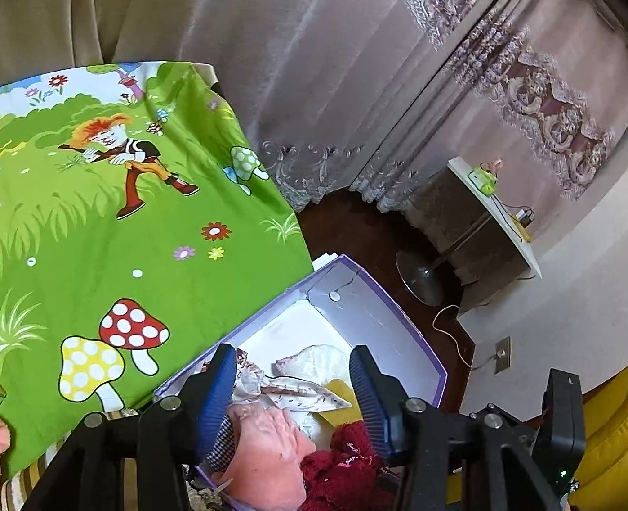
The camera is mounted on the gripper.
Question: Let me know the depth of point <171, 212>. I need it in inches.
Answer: 11.4

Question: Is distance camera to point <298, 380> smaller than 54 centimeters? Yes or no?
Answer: Yes.

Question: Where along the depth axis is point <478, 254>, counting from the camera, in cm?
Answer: 164.3

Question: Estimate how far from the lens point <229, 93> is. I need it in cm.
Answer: 58.2

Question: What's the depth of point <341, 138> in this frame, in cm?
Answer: 100.8

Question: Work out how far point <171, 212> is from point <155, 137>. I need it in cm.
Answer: 17.6

